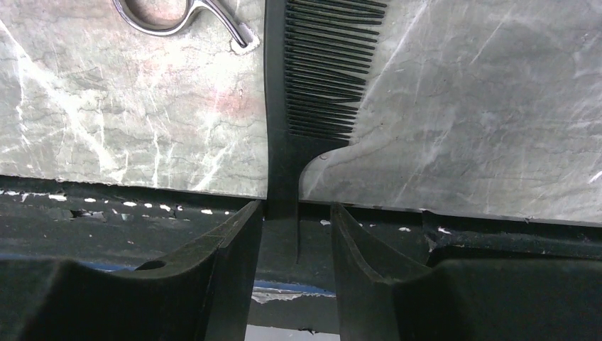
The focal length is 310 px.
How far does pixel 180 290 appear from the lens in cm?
5.4

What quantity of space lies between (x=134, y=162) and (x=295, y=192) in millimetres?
77

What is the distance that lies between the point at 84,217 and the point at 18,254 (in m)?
0.081

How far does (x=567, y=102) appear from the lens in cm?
10.6

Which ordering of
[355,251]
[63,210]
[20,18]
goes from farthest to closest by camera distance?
[63,210]
[20,18]
[355,251]

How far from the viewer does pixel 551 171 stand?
4.87 inches

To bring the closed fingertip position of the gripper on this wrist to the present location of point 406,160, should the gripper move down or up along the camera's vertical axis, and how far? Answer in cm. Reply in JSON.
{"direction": "up", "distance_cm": 2.2}

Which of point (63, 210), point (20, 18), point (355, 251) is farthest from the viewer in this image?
point (63, 210)

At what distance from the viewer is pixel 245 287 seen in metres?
0.108

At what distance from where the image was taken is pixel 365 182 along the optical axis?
0.449 ft

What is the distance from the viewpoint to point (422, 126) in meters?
0.117

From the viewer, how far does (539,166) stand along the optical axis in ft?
0.402

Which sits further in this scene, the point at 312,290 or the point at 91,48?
the point at 312,290

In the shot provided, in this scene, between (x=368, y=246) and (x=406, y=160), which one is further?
(x=406, y=160)

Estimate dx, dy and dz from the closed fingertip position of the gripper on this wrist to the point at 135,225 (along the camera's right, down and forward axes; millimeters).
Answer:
(-90, 13, 22)

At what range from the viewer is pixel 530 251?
5.94 inches

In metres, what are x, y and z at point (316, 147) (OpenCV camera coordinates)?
(0.004, -0.009, 0.127)

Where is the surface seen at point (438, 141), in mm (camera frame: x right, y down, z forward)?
(52, -11, 120)

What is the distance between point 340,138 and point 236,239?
57 mm

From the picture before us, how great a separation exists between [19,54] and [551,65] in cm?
18.9

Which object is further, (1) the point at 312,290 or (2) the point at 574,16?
(1) the point at 312,290

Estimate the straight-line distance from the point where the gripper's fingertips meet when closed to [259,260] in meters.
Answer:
0.048

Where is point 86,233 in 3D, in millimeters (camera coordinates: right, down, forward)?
(-131, 38, 181)

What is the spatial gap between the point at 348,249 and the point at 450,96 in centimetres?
6.6

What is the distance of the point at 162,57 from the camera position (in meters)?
0.111

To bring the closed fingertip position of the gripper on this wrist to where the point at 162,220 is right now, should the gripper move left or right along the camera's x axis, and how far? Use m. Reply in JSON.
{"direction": "left", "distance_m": 0.073}

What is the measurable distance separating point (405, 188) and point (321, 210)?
41 millimetres
